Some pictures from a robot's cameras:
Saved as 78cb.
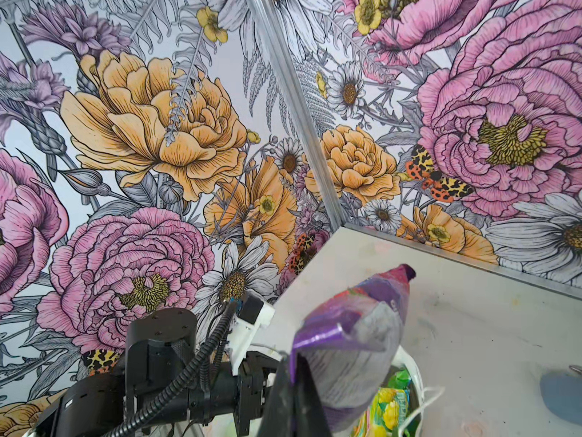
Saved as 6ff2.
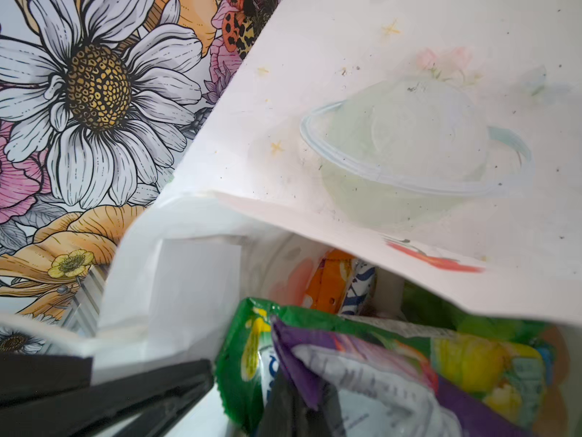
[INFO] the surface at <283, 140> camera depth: 381 millimetres
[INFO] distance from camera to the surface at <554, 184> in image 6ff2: 255 millimetres
